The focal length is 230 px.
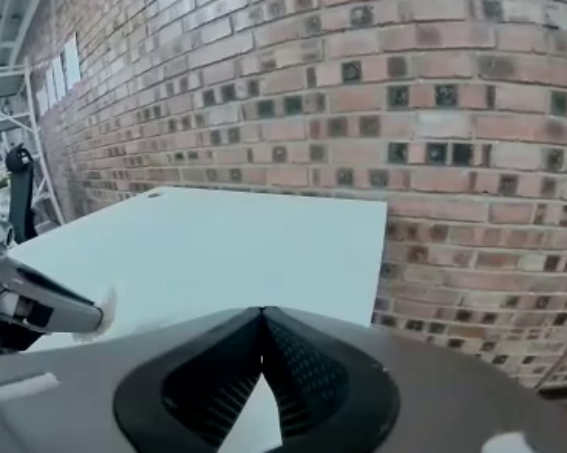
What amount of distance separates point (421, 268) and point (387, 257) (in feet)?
0.302

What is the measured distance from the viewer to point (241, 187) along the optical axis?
68.6 cm

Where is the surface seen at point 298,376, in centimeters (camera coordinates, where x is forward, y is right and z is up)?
(8.7, 0.7, -6.0)

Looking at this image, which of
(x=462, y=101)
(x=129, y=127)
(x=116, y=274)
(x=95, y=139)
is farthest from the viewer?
(x=95, y=139)

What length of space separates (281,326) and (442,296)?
0.650 m

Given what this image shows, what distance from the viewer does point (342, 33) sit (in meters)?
0.394

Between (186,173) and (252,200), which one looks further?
(186,173)

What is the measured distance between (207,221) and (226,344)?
445mm

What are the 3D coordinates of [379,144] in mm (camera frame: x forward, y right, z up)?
(477, 214, 176)

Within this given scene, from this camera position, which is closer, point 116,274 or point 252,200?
point 116,274

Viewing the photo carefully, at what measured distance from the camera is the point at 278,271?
330 mm

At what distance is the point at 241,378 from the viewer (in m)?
0.097

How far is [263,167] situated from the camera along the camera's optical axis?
624 millimetres

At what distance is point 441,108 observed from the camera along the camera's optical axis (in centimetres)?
39.1

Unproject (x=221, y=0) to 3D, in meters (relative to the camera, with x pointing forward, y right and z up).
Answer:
(0.439, -0.158, 0.605)

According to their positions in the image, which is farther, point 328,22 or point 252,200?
point 252,200

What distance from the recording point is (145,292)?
296 mm

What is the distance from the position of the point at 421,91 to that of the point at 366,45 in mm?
149

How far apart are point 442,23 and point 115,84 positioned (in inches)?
45.61

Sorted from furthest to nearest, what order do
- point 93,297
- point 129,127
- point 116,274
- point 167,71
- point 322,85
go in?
point 129,127 > point 167,71 > point 322,85 > point 116,274 > point 93,297

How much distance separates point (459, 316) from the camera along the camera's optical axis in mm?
565

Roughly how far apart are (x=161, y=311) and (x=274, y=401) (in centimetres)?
17.6

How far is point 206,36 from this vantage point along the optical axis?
0.505 metres
